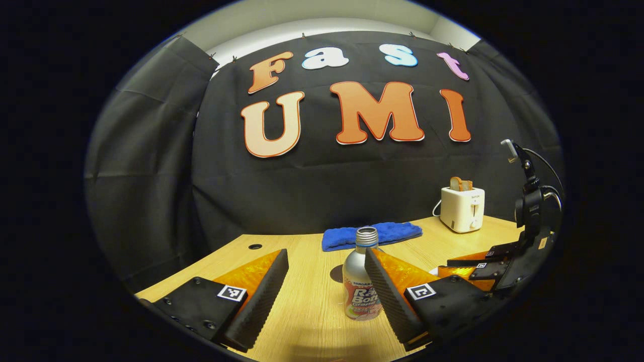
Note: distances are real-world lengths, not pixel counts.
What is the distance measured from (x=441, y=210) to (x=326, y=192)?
45.9 cm

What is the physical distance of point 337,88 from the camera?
0.505 m

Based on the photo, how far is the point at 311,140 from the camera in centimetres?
52.0

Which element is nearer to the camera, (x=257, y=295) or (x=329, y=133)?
(x=257, y=295)

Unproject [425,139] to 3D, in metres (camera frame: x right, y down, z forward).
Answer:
(0.382, -0.184, 0.484)

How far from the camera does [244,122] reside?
56.7 cm

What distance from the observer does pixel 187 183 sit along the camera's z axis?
1.721ft

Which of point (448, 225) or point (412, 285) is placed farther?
point (448, 225)

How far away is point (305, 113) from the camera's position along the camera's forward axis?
52.6cm

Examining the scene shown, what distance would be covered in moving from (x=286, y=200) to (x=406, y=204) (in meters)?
0.437

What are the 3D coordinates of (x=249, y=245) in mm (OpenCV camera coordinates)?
(-243, 237, 465)

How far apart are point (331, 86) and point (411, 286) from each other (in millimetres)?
664

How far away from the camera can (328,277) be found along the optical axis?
287 millimetres

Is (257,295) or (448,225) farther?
(448,225)

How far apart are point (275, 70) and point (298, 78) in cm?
18.3

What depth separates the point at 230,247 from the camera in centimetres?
44.6

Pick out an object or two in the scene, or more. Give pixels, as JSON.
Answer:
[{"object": "uncapped silver water bottle", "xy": [357, 286]}]

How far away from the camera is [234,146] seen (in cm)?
55.9
